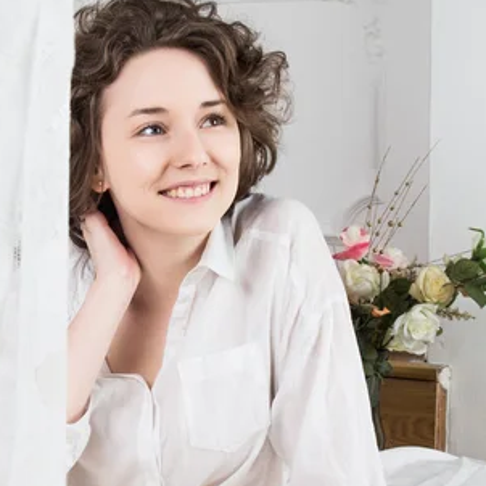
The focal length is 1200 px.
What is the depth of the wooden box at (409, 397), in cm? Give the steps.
Opposite edges: (409, 356), (409, 446)
Physical size ≈ 23.5 cm
Size in pixels = 446 - 356 = 90 px
Distance from the camera = focal length * physical size / size in pixels = 1200 * 23.5 / 90 = 313.3 cm
